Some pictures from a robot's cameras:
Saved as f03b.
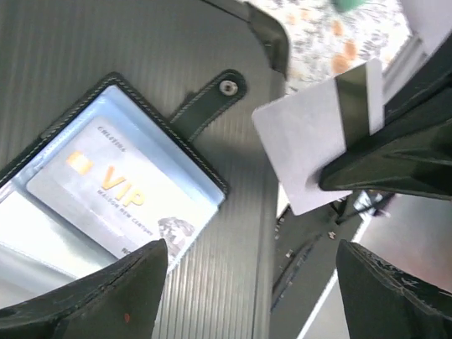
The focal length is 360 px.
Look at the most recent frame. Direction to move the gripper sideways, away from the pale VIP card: right.
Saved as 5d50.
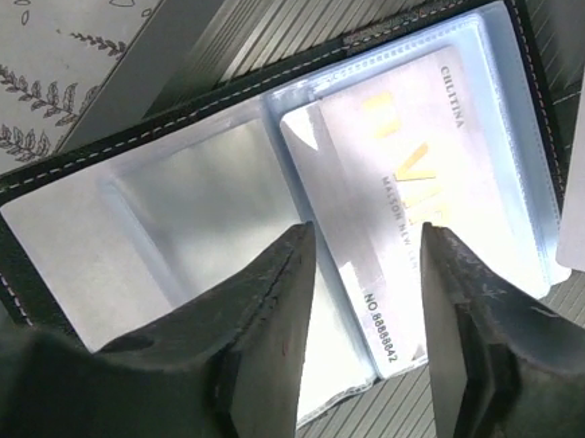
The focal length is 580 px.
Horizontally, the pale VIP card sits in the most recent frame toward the right.
